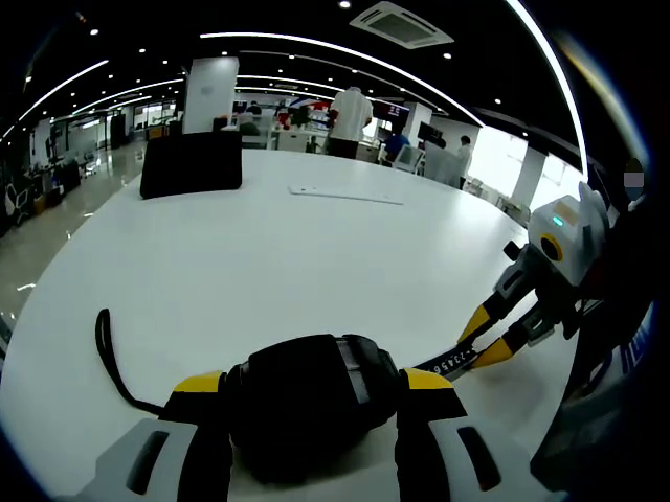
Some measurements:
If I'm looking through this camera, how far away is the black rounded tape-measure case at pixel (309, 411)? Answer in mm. 64
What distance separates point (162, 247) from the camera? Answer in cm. 23.0
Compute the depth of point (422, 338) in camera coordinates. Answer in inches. 7.8
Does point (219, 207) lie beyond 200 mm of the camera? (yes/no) yes
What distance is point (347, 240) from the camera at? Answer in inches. 12.8
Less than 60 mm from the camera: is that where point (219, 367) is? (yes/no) no
